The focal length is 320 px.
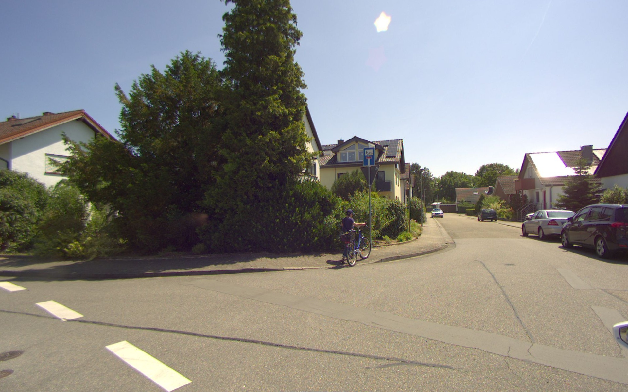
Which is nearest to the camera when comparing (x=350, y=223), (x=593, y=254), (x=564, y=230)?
(x=350, y=223)

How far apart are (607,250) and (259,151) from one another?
40.1 ft

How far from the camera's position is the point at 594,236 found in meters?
10.2

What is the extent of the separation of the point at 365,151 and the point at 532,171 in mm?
32984

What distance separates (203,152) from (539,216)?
50.5 ft

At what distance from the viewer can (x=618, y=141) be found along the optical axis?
19724 mm

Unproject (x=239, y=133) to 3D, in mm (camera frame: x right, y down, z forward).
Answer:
(-2453, -1982, 10248)

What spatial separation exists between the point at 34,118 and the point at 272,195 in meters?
21.6

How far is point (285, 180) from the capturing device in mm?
10425

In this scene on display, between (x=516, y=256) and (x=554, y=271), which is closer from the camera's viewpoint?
(x=554, y=271)

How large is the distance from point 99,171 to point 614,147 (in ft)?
92.3

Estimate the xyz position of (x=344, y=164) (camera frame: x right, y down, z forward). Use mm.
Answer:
(3375, -3874, 38521)

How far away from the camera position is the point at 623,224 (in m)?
9.33

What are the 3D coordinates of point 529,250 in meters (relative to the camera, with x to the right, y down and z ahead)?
(7.18, 1.70, 10.85)

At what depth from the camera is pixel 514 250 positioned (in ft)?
36.1

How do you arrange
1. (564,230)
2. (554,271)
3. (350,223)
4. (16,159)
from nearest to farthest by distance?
(554,271), (350,223), (564,230), (16,159)

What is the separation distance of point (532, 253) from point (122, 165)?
1377 cm

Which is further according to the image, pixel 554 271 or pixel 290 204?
pixel 290 204

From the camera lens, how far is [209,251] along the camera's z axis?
993cm

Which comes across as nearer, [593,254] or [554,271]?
[554,271]

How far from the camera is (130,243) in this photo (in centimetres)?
1114

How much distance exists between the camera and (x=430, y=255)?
1001cm

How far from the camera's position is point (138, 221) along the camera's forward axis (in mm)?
10044
